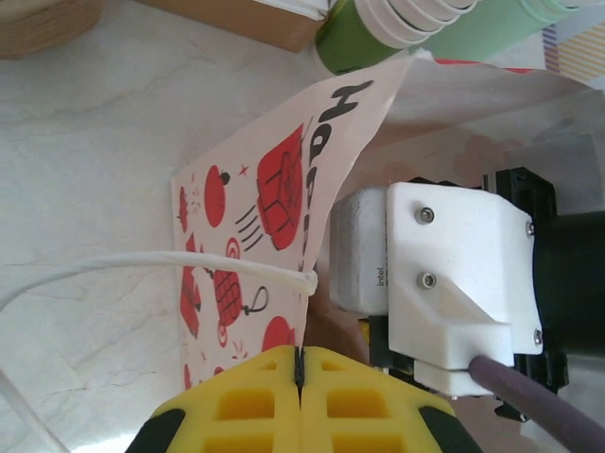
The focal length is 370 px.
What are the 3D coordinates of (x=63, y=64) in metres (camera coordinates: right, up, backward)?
(-0.187, 0.131, -0.294)

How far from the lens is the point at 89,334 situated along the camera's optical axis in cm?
28.5

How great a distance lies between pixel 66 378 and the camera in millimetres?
276

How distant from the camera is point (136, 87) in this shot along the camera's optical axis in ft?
1.043

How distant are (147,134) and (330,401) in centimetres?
30.8

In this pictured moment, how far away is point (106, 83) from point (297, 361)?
31.5 cm

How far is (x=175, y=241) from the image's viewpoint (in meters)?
0.312

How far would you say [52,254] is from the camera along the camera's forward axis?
0.916 ft

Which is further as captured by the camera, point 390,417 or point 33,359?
point 33,359

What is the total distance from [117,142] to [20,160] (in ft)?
0.228

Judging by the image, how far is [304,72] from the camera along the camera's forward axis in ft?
1.307

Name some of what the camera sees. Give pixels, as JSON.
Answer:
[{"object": "paper bag", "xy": [274, 202]}]

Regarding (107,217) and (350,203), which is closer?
(350,203)

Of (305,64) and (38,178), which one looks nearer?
(38,178)

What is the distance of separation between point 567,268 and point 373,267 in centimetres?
7.3

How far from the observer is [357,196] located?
0.115m

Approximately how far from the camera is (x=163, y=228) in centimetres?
31.8

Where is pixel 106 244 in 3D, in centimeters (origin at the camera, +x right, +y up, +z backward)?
(-15.3, -1.4, -29.7)
